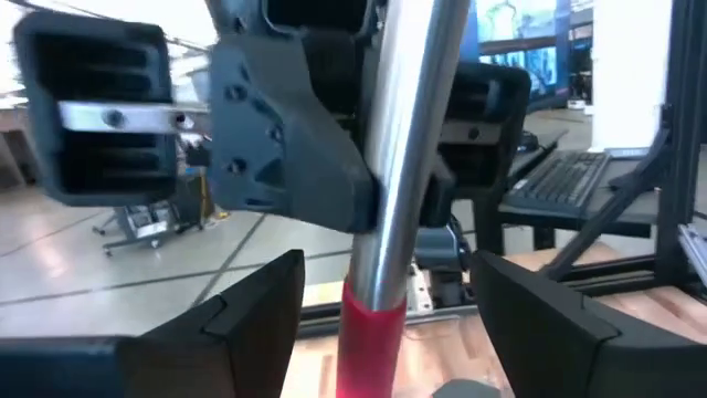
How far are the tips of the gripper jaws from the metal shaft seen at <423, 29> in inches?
approximately 2.6 inches

